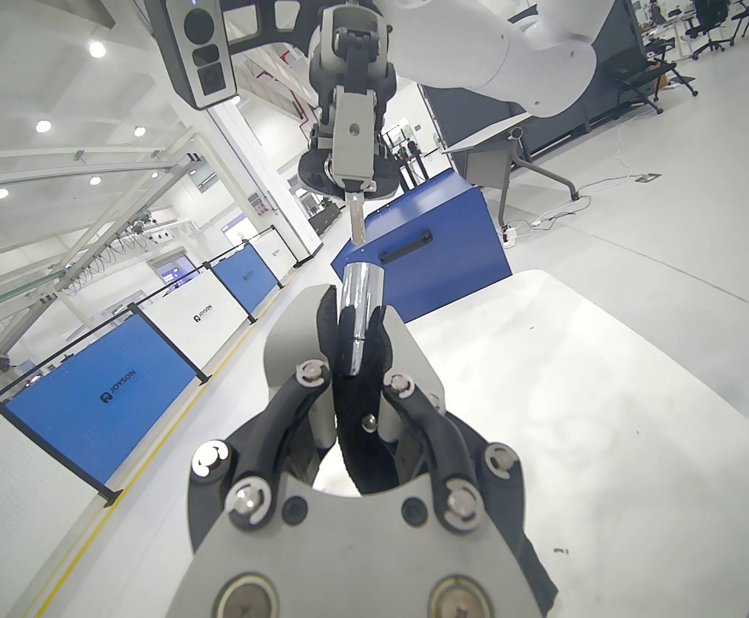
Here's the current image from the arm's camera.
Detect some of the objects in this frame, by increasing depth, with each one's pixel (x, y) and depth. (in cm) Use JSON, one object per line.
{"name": "blue metal box", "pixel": [437, 244], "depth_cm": 67.5}
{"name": "blue barrier panel", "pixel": [95, 408], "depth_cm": 241.1}
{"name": "black office chair", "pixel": [632, 71], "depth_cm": 271.4}
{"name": "white barrier panel", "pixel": [199, 316], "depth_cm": 366.0}
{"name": "blue barrier panel", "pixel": [244, 273], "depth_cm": 482.7}
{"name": "white barrier panel", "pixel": [270, 246], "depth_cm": 588.2}

